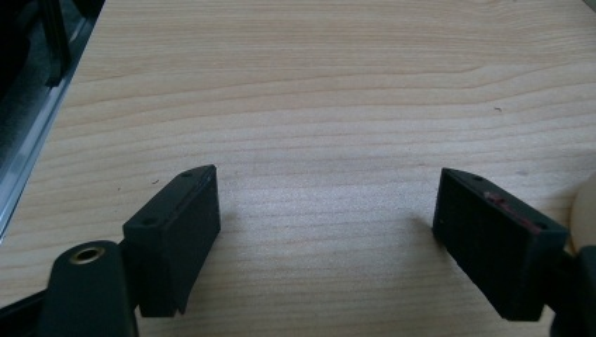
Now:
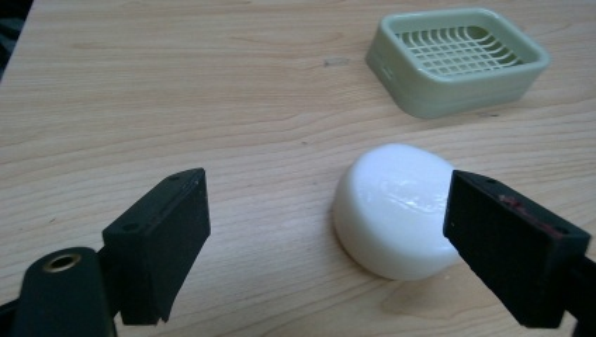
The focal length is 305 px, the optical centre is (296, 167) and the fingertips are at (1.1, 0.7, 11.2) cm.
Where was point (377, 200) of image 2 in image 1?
out of view
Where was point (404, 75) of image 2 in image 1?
out of view
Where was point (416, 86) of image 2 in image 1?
out of view
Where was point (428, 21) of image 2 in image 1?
out of view
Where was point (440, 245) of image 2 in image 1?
out of view
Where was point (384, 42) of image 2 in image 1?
out of view
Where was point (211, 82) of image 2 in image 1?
[354, 13]
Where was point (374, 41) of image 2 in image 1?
out of view
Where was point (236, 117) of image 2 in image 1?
[393, 63]
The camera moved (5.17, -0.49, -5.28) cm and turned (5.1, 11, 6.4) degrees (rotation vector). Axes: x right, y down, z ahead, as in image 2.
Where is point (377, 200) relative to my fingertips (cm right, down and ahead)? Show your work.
Same point in image 1: out of view, so can't triangulate
Depth: about 13.4 cm
Right of the camera = (x - centre x) * depth / focal length = (377 - 296) * 13.4 / 305 = 3.6 cm
Down from the camera = (y - centre y) * depth / focal length = (200 - 167) * 13.4 / 305 = 1.4 cm
From the fingertips = (right, down, depth) - fingertips = (3.6, 1.4, 13.4) - (1.1, 0.7, 11.2) = (2.5, 0.7, 2.2) cm
Would closing now pinch that exact spot? no
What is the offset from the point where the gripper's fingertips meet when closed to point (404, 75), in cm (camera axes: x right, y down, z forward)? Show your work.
Same point in image 1: out of view, so can't triangulate
Depth: about 21.1 cm
Right of the camera = (x - centre x) * depth / focal length = (404 - 296) * 21.1 / 305 = 7.5 cm
Down from the camera = (y - centre y) * depth / focal length = (75 - 167) * 21.1 / 305 = -6.4 cm
From the fingertips = (right, down, depth) - fingertips = (7.5, -6.4, 21.1) - (1.1, 0.7, 11.2) = (6.4, -7.1, 9.9) cm
Would closing now pinch that exact spot? no
